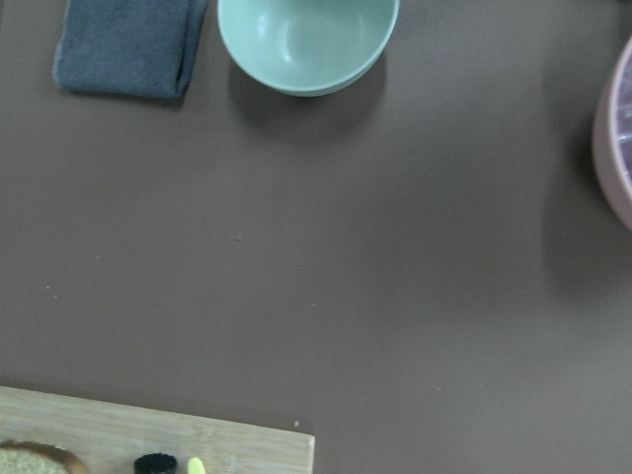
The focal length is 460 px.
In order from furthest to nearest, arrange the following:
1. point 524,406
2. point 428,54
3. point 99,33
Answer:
point 99,33 > point 428,54 > point 524,406

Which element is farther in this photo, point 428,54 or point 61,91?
point 61,91

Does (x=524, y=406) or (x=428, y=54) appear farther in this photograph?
(x=428, y=54)

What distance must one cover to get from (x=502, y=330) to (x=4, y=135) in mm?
477

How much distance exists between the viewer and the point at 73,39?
413 mm

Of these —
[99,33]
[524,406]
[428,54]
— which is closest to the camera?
[524,406]

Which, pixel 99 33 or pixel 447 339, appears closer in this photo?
pixel 447 339

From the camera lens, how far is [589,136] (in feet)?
1.17

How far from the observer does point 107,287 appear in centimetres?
40.7

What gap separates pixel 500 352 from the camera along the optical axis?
0.36 metres

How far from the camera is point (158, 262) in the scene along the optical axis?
40.1 centimetres

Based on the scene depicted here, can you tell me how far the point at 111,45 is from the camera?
407mm

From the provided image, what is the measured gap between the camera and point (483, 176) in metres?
0.36

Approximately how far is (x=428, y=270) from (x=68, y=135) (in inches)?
13.57

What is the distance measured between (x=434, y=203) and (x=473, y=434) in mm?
183

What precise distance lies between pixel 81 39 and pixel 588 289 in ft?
1.57

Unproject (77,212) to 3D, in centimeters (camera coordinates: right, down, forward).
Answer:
(-21.8, -2.1, 41.5)

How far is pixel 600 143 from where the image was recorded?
0.903ft

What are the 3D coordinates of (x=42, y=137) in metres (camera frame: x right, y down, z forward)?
(-0.256, -0.091, 0.425)

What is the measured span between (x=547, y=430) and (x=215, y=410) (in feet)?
0.87

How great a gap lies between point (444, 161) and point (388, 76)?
0.281 ft

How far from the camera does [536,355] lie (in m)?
0.35

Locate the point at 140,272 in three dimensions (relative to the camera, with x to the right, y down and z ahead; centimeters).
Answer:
(-15.6, 3.2, 40.3)
